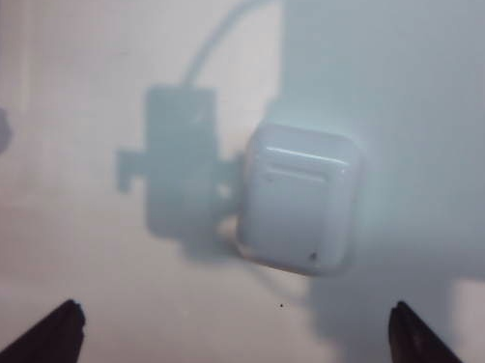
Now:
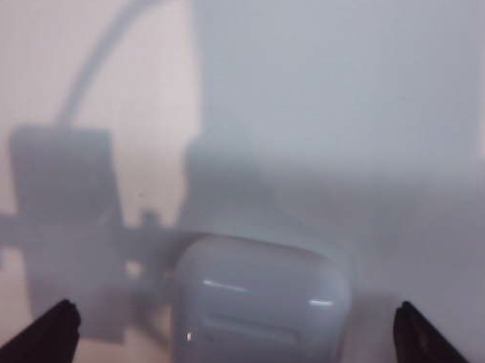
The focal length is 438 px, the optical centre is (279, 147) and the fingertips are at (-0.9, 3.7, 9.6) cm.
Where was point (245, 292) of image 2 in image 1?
[295, 153]
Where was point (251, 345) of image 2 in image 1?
[297, 184]
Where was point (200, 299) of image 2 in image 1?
[265, 157]
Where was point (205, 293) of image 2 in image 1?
[268, 153]
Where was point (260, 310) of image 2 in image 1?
[304, 161]
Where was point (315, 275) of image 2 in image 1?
[340, 148]
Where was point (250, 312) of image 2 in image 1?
[297, 162]
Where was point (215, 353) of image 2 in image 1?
[273, 190]
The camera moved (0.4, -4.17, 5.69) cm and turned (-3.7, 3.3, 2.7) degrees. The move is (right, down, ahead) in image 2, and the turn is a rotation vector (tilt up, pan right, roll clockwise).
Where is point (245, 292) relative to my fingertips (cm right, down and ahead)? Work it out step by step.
In image 1: (295, 153)
Lens distortion: small
Without the rotation = (295, 153) rotated by (3.7, -3.3, -2.7) degrees = (269, 125)
Parallax in y = 125 - 292 = -167 px
Pixels from centre = 125 - 147 = -22 px
Depth = (focal length * move down - pixels from centre * move ahead) / parallax = (438 * (-4.17) - (-22) * 5.69) / (-167) = (-1826.46 - (-125.18)) / (-167) = -1701.28 / (-167) = 10.2 cm
Right of the camera = (x - centre x) * depth / focal length = (245 - 279) * 10.2 / 438 = -0.8 cm
Down from the camera = (y - centre y) * depth / focal length = (292 - 147) * 10.2 / 438 = 3.4 cm
Offset = (right, down, depth) - fingertips = (-0.8, 3.4, 10.2) - (-0.9, 3.7, 9.6) = (0.1, -0.3, 0.6) cm
Would the fingertips close on that exact spot? maybe
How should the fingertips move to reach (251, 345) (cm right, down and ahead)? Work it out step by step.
In image 1: (297, 184)
Lens distortion: small
Without the rotation = (297, 184) rotated by (3.7, -3.3, -2.7) degrees = (273, 155)
Parallax in y = 155 - 345 = -190 px
Pixels from centre = 155 - 147 = 8 px
Depth = (focal length * move down - pixels from centre * move ahead) / parallax = (438 * (-4.17) - 8 * 5.69) / (-190) = (-1826.46 - 45.52) / (-190) = -1871.98 / (-190) = 9.9 cm
Right of the camera = (x - centre x) * depth / focal length = (251 - 279) * 9.9 / 438 = -0.6 cm
Down from the camera = (y - centre y) * depth / focal length = (345 - 147) * 9.9 / 438 = 4.5 cm
Offset = (right, down, depth) - fingertips = (-0.6, 4.5, 9.9) - (-0.9, 3.7, 9.6) = (0.3, 0.8, 0.3) cm
Would the fingertips close on that exact spot? yes
